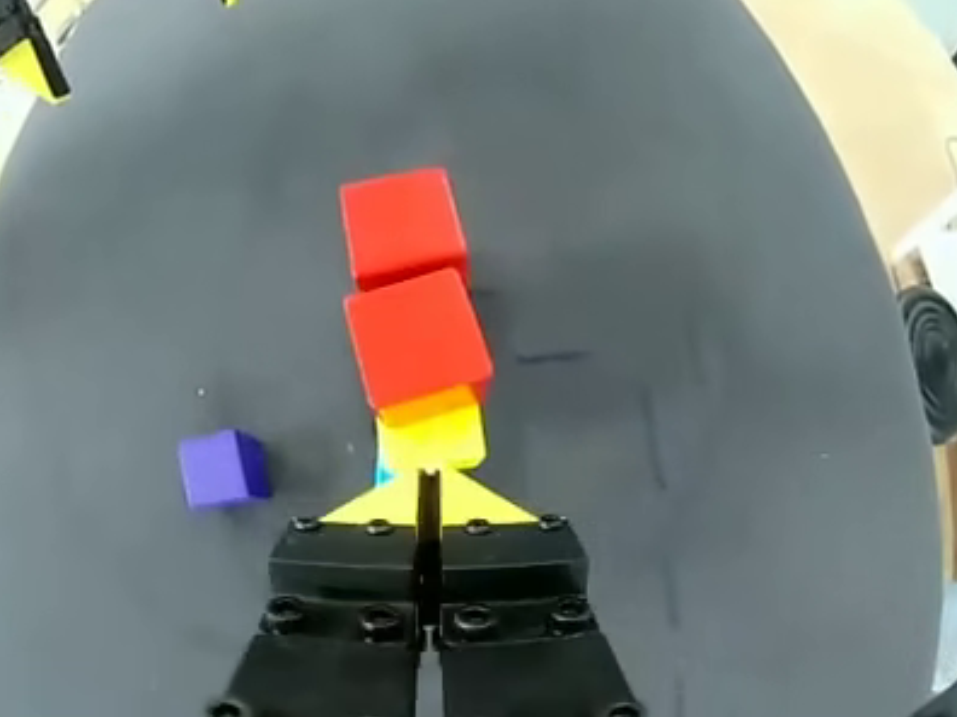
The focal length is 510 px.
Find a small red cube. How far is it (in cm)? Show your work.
Position in the image: (419, 346)
Opposite edges: (359, 363), (478, 330)
Size in pixels = sqrt((478 - 359)^2 + (363 - 330)^2) = 123 px
True size ≈ 3.0 cm
Depth = focal length * true size / size in pixels = 510 * 3.0 / 123 = 12.4 cm
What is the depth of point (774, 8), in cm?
159.7
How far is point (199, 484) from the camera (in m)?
0.186
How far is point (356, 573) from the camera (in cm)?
7.1
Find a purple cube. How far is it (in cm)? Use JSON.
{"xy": [221, 462], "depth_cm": 19.0}
